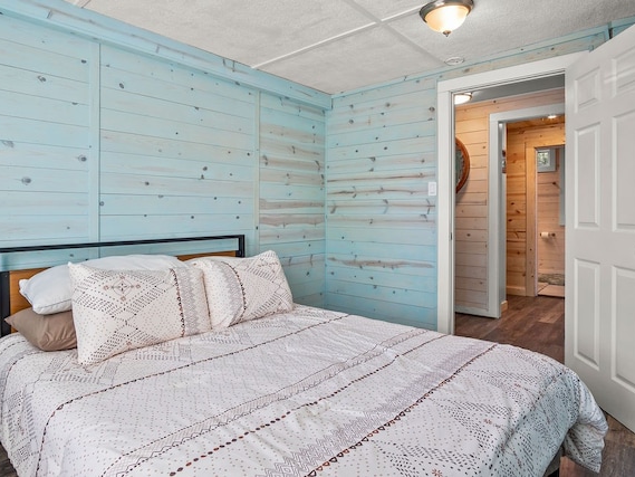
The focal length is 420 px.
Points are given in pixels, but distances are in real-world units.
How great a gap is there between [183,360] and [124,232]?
1.15 metres

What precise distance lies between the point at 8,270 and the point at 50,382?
944mm

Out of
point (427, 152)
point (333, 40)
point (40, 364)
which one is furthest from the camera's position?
point (427, 152)

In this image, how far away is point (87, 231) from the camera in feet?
7.99

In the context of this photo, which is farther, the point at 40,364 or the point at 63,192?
the point at 63,192

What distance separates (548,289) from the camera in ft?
20.3

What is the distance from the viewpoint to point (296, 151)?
372 cm

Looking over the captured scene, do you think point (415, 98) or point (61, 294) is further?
point (415, 98)

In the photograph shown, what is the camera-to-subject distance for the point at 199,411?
131cm

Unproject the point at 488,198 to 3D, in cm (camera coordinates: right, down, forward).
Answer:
(193, -45, 478)

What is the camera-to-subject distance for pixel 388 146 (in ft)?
11.8

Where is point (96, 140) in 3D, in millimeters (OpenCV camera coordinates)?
(-1275, -567, 2456)

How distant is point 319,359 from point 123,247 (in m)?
1.51

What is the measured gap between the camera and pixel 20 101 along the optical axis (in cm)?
219

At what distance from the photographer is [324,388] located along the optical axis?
4.88ft

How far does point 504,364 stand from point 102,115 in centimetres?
247

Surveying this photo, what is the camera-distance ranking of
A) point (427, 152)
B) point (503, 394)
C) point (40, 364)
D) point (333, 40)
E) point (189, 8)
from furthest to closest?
point (427, 152) > point (333, 40) > point (189, 8) > point (40, 364) > point (503, 394)

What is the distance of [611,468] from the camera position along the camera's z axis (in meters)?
1.92

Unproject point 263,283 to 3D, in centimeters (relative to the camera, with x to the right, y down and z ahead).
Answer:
(-32, 26, 250)

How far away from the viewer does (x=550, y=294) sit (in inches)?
233

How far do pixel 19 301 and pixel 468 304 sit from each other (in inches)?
170

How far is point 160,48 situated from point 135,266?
1375mm
